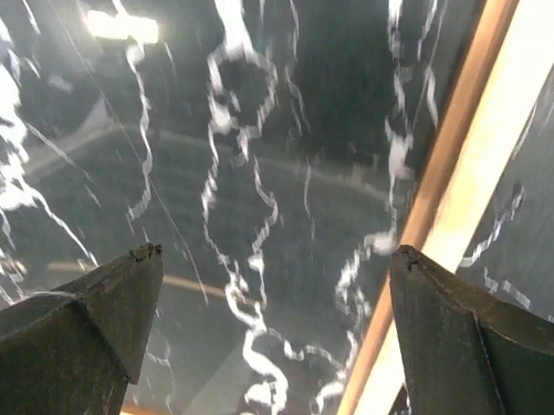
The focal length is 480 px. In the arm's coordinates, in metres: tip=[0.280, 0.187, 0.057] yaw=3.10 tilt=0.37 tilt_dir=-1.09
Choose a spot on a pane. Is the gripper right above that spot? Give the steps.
Pane: pixel (43, 144)
Where the gripper would land: (296, 185)
Offset right in the picture ~ -0.104 m
Offset up in the picture ~ 0.011 m
Picture right, in the arm's axes = (cos(yaw), sin(yaw)) = (cos(3.10), sin(3.10)) = (-0.999, 0.042)
Picture up, in the arm's axes = (-sin(yaw), cos(yaw)) = (-0.042, -0.999)
Move = offset right * picture right + offset up * picture up = -0.104 * (-0.999, 0.042) + 0.011 * (-0.042, -0.999) = (0.103, -0.015) m
Goal = tip + move = (0.280, 0.187) + (0.103, -0.015) = (0.383, 0.172) m
Length of the move = sqrt(0.103**2 + (-0.015)**2) = 0.104 m
Lined up (within 0.02 m)? 0.104 >= 0.02, so no
